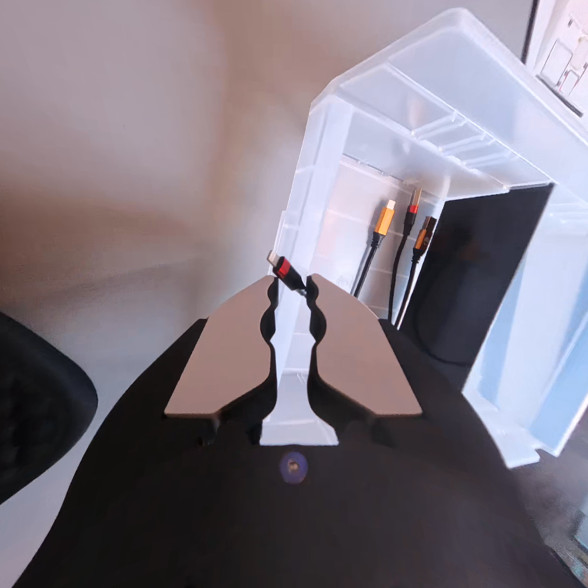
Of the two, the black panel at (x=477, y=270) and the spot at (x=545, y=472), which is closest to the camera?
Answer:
the black panel at (x=477, y=270)
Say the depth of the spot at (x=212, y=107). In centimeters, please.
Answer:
around 14.7 cm
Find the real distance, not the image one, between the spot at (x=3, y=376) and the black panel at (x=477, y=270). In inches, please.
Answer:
around 12.2 in
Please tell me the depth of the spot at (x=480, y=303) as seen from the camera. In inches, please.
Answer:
around 7.1 in
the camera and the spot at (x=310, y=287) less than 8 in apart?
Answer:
yes
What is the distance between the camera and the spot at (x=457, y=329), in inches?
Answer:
around 7.6 in
